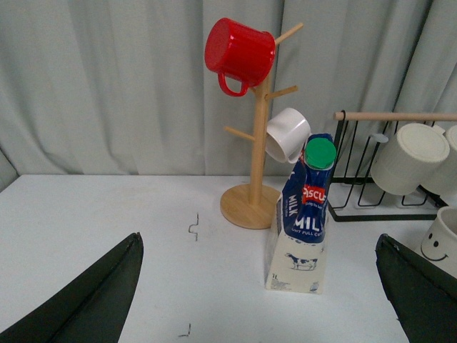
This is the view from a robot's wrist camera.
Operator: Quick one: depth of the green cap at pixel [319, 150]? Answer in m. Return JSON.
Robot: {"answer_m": 0.275}
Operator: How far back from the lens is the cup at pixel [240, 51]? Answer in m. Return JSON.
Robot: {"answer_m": 0.336}
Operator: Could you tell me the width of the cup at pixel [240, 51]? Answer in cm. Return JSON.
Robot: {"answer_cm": 8.8}
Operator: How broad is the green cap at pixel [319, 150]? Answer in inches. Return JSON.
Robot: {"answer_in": 1.1}
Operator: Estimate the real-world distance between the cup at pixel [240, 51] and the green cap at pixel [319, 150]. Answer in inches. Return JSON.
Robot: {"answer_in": 6.1}
